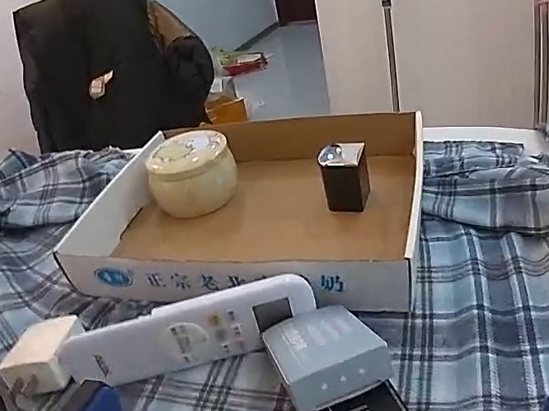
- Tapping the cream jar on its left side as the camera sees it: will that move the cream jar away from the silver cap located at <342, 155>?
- No.
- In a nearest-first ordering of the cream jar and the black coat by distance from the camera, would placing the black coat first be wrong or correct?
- Wrong.
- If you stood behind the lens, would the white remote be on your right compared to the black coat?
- Yes.
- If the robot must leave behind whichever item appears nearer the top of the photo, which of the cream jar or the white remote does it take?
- The white remote.
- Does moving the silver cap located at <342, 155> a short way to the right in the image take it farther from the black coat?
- Yes.
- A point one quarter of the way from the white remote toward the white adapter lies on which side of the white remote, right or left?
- Left.
